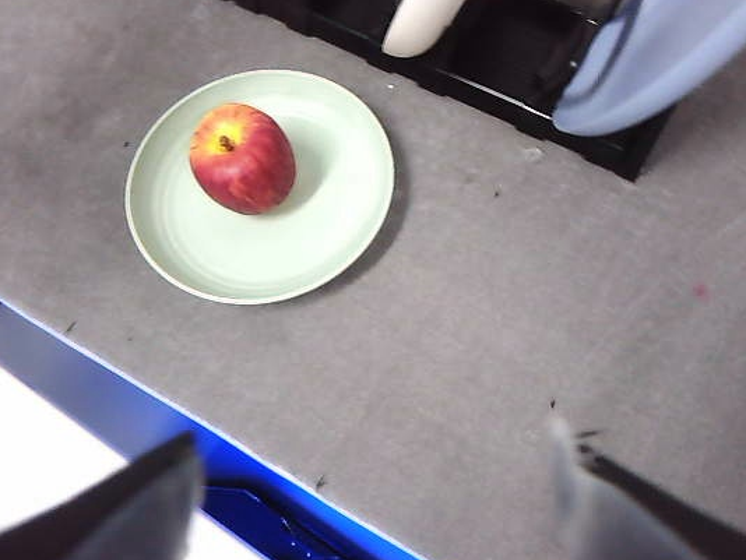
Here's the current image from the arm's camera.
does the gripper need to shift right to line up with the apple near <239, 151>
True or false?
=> False
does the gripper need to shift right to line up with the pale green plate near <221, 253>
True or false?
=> False
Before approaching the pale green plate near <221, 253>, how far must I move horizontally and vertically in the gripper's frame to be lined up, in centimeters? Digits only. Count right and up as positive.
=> (-11.8, -4.7)
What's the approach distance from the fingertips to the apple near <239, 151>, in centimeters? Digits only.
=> 32.4
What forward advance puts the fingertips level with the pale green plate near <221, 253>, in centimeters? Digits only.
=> 34.6
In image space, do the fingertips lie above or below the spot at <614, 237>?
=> Below
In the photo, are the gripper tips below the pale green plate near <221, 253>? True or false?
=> True
